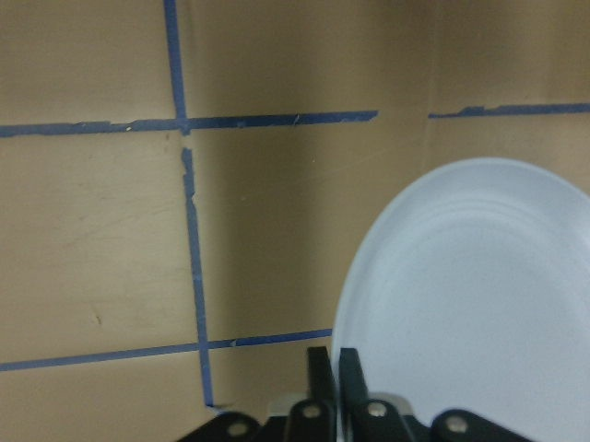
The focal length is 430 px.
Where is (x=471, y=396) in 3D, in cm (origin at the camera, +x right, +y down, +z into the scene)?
(7.6, 8.0, 19.4)

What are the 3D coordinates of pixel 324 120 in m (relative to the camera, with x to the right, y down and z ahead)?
(0.022, -0.097, 0.417)

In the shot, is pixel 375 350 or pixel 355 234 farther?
pixel 355 234

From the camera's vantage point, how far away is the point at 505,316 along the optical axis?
7.88 inches

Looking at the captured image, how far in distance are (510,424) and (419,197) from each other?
0.111 meters

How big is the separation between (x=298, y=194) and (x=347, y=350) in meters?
0.294

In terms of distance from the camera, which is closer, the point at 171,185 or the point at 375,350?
the point at 375,350

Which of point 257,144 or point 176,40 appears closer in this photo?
point 176,40

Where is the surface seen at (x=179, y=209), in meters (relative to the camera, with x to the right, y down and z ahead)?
(-0.122, -0.010, 0.426)

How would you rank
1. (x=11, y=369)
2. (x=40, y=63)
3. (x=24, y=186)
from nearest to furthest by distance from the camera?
(x=40, y=63)
(x=24, y=186)
(x=11, y=369)

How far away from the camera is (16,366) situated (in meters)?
0.455

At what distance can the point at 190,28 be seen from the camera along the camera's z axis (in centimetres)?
36.9

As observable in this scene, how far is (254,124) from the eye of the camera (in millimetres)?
408

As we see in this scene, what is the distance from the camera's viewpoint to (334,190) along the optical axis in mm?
445

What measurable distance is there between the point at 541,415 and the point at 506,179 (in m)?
0.110

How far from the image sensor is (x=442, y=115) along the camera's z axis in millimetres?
433

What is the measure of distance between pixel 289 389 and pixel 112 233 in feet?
0.927

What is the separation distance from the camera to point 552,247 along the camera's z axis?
0.685 ft

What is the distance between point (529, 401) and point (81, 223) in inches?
15.46

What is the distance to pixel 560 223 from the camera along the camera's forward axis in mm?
208

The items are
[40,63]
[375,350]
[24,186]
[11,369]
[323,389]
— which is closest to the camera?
[323,389]

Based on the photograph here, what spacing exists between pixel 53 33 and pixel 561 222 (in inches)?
15.47

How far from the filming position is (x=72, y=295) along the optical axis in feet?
1.441
